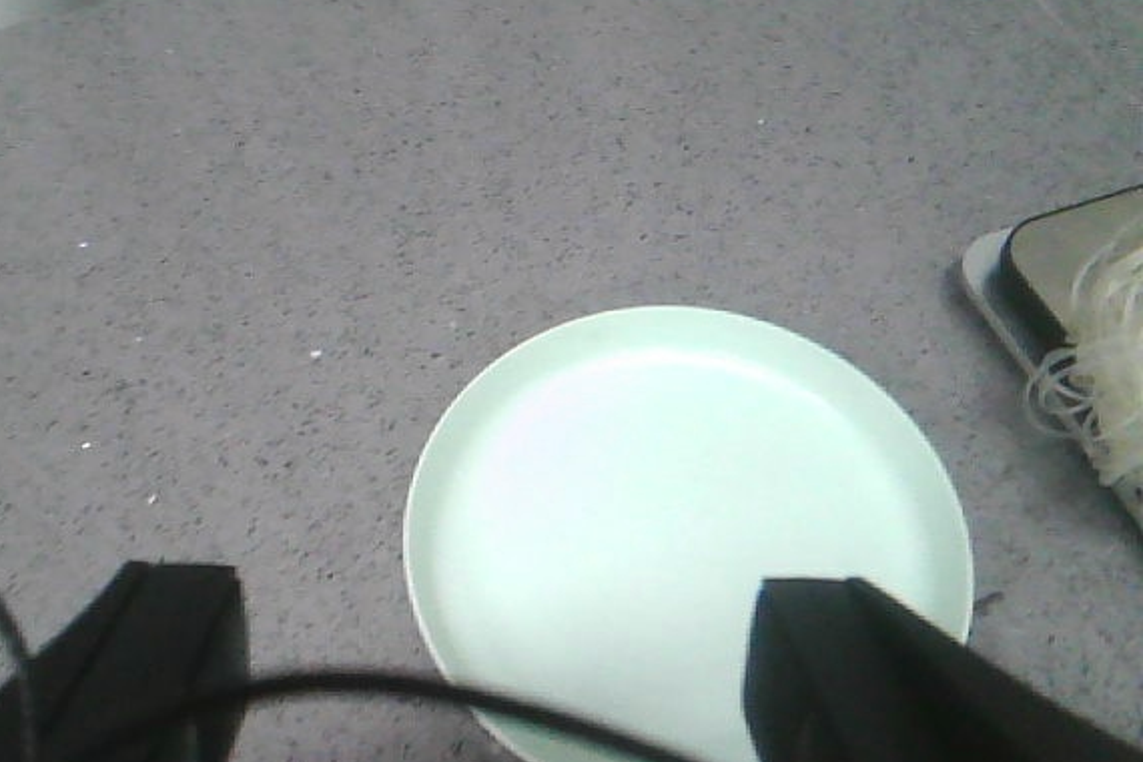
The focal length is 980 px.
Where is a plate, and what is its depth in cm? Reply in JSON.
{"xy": [650, 460], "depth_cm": 35.5}
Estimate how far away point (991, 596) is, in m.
0.325
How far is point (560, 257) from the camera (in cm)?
41.3
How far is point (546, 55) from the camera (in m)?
0.480
